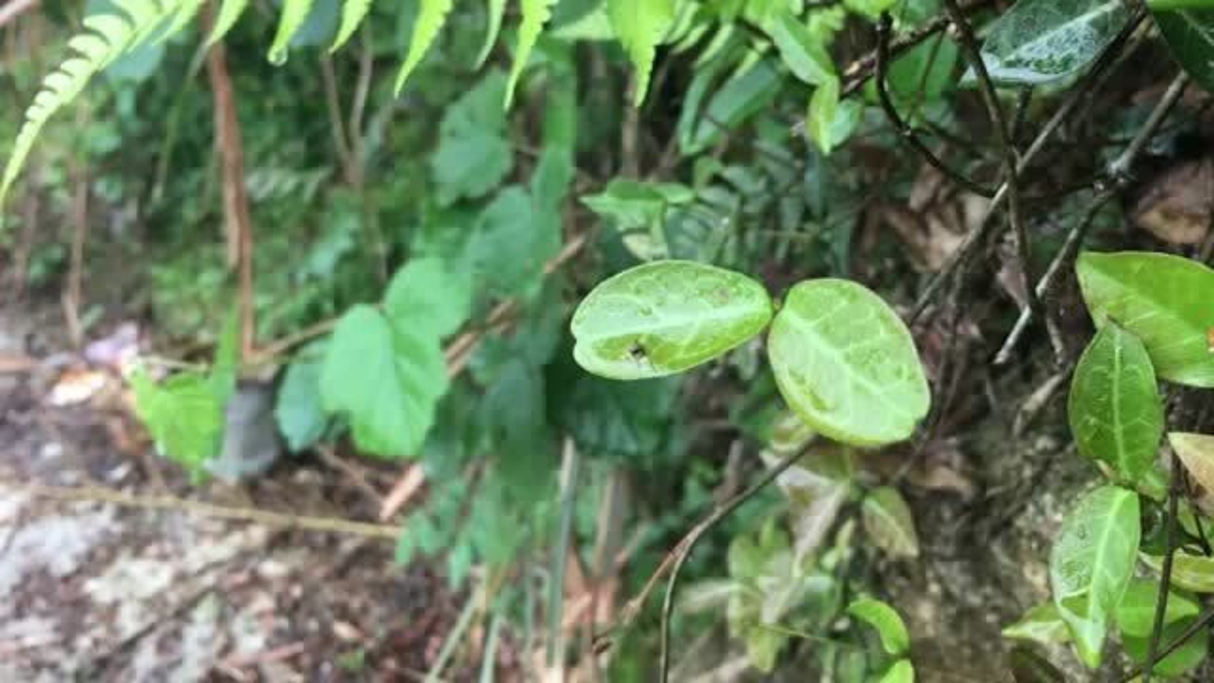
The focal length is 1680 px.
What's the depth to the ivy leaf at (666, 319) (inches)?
The depth is 15.4 inches.
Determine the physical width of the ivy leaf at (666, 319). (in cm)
Roughly 2.6 centimeters.
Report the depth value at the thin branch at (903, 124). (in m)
Close to 0.434 meters.
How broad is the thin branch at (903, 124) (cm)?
Something like 0.3 centimeters.
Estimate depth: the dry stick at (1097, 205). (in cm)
Approximately 43.5 centimeters.
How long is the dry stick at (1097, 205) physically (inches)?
Around 3.5 inches long.
